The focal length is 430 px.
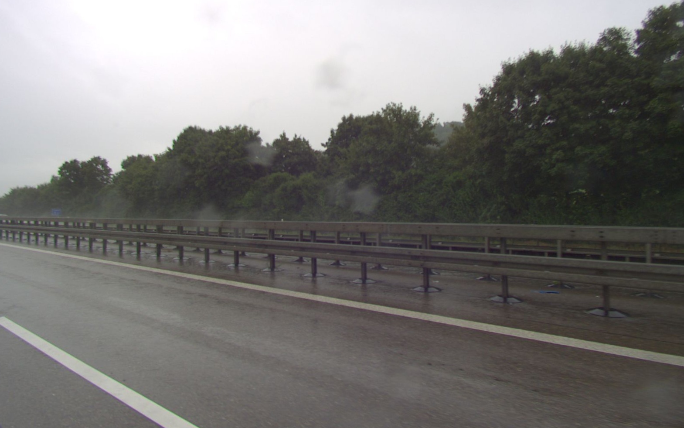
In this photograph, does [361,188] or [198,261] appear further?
[361,188]

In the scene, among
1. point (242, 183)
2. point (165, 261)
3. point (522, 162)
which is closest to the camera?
point (165, 261)

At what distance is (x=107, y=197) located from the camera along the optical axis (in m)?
67.1

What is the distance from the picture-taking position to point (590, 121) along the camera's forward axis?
25.3m

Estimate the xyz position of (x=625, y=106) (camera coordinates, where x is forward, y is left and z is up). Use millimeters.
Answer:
(24223, -15363, 5690)

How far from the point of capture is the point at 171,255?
47.8 feet

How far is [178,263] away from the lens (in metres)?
12.2

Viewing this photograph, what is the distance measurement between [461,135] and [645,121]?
16.0 meters

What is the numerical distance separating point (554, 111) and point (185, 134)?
4555 centimetres

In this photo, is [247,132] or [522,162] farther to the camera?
[247,132]

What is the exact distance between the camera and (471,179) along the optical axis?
31195mm

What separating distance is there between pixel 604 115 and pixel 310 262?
78.2 feet

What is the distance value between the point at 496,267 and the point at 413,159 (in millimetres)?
31144

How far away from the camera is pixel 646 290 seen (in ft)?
17.4

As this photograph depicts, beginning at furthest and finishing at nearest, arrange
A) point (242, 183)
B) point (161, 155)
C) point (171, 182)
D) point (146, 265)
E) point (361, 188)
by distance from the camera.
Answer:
point (161, 155)
point (171, 182)
point (242, 183)
point (361, 188)
point (146, 265)

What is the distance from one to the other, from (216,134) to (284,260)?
151 ft

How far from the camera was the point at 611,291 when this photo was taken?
556 centimetres

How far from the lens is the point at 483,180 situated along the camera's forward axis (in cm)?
3104

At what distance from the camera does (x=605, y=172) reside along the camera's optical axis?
2628 cm

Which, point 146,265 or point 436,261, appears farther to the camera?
point 146,265

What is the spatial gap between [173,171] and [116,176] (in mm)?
25975

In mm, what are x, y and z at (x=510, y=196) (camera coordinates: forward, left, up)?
(29505, -11149, 1169)

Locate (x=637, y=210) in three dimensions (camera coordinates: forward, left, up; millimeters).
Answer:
(25136, -16473, 229)
